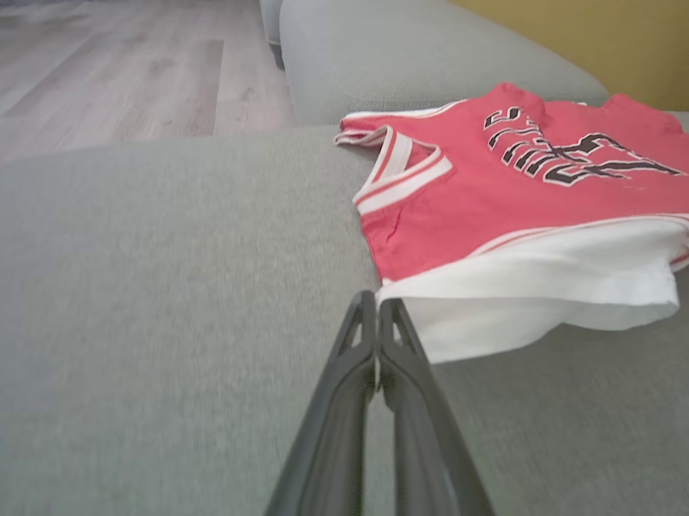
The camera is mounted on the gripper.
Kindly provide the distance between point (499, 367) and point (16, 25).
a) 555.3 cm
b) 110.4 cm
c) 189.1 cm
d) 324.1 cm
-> d
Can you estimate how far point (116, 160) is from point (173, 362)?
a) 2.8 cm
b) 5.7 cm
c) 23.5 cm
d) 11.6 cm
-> c
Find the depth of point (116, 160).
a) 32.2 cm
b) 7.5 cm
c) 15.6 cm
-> a
